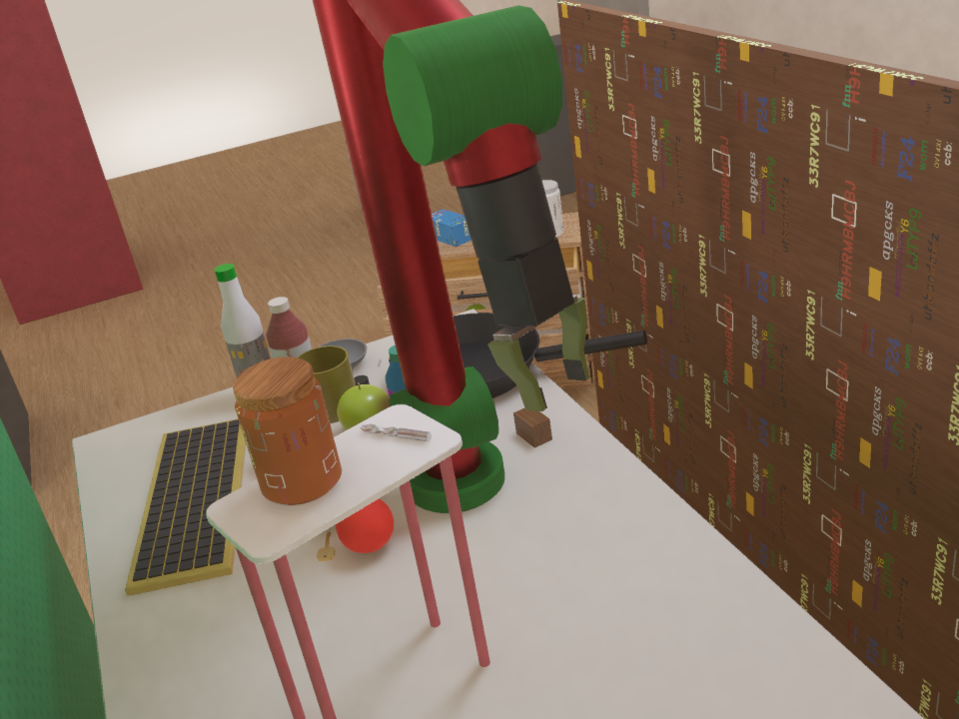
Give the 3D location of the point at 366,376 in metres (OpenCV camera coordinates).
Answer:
(-0.181, 0.028, 1.583)

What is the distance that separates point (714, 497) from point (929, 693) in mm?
467

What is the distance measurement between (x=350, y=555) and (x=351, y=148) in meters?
0.493

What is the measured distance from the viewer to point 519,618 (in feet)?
3.570

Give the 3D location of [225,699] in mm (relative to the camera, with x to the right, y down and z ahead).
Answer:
(-269, 360, 1047)

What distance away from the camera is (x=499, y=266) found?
2.657ft

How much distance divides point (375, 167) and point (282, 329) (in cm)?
47.6

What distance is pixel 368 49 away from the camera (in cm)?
105.3

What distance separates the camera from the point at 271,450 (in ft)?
2.695

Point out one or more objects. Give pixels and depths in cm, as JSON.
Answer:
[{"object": "keyboard", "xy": [182, 506], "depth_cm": 133.7}, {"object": "jar", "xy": [287, 430], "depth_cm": 81.3}]

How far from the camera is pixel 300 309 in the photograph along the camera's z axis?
3.606 meters

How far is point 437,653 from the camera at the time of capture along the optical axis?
1061 mm

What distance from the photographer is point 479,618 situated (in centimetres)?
100.2

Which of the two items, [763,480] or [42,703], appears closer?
[42,703]

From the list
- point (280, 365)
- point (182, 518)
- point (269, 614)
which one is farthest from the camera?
point (182, 518)

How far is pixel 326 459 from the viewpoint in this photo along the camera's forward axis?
84.7 centimetres

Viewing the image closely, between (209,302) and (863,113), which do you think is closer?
(863,113)

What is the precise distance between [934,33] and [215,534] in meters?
3.385
